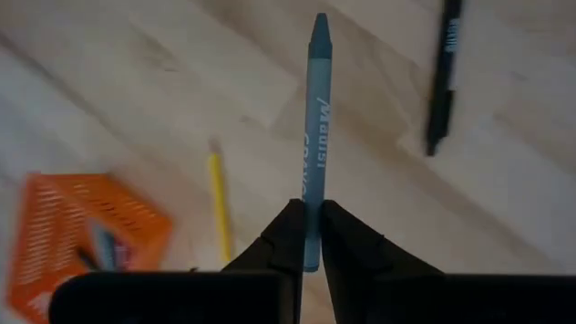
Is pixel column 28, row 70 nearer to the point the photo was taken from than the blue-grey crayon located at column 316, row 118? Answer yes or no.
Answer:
No.
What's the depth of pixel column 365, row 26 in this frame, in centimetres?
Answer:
19.2 cm.
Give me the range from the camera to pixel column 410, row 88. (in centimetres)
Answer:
19.3 cm.
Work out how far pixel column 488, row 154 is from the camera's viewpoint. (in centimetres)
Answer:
18.8 cm.
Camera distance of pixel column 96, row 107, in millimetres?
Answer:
266 mm.
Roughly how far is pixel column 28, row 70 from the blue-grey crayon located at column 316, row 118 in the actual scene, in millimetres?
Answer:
319 mm.
